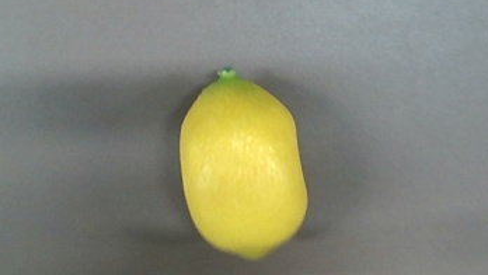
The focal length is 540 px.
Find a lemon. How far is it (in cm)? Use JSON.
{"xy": [244, 169], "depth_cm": 24.7}
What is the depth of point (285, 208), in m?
0.256
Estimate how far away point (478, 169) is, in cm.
30.3
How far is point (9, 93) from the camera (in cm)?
29.9
